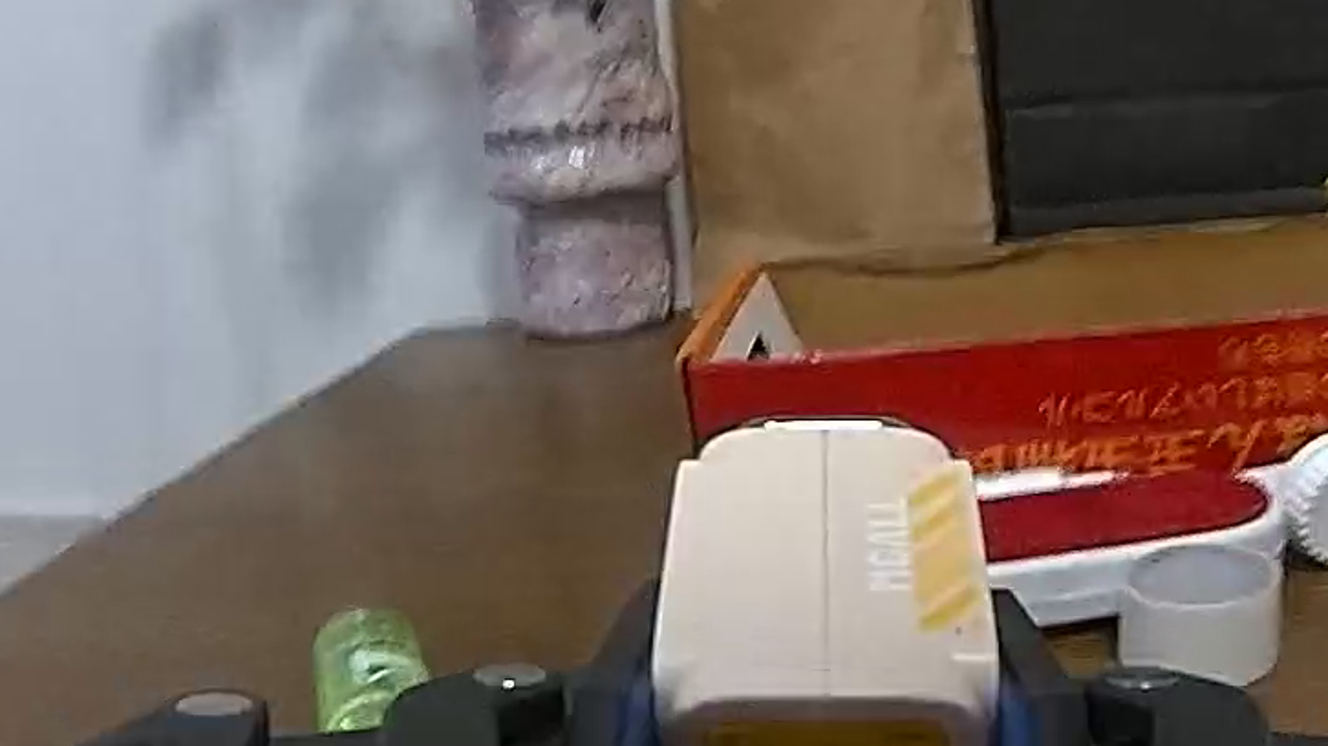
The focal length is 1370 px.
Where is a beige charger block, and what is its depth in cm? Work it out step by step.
Pixel: (825, 618)
Edge pixels: (652, 671), (997, 671)
Apparent size = 997 - 652 = 345 px
Actual size ≈ 3.1 cm
Depth = focal length × actual size / apparent size = 1370 × 3.1 / 345 = 12.3 cm
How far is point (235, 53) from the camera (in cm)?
100.9
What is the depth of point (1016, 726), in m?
0.111
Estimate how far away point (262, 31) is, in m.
1.004
